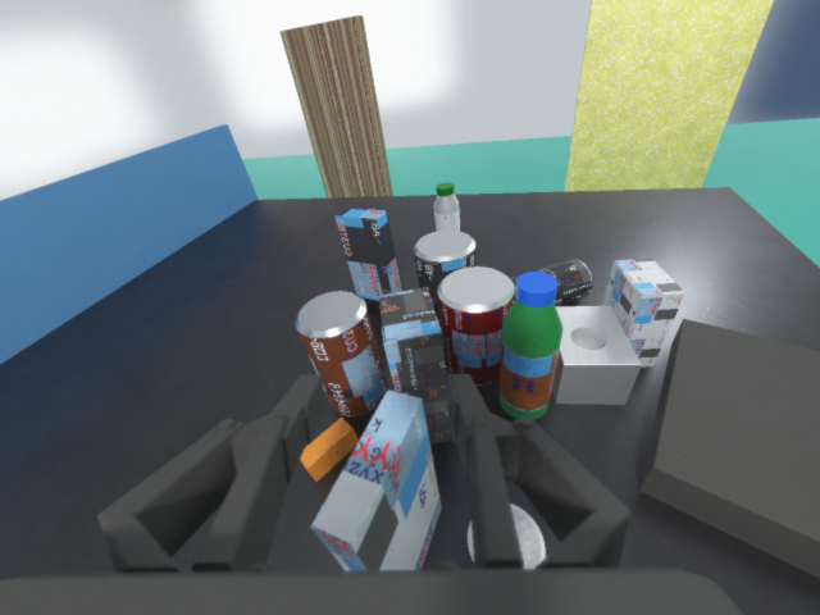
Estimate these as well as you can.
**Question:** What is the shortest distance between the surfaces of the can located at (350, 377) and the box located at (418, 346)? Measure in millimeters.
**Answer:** Approximately 18 mm

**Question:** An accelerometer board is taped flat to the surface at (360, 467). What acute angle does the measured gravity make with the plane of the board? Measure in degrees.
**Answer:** Approximately 90 deg

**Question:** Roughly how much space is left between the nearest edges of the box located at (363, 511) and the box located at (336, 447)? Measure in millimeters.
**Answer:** Approximately 79 mm

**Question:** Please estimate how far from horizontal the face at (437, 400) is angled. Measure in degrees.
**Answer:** Approximately 90 deg

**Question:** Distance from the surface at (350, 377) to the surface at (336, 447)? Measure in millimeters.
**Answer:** Approximately 65 mm

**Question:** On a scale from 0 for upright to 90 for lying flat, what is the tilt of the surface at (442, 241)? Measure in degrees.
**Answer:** Approximately 90 deg

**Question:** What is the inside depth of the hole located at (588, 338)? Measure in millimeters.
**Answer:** Approximately 8 mm

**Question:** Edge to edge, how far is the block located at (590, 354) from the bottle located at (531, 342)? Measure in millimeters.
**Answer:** Approximately 6 mm

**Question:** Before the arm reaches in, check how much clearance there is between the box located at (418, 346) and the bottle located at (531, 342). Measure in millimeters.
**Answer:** Approximately 57 mm

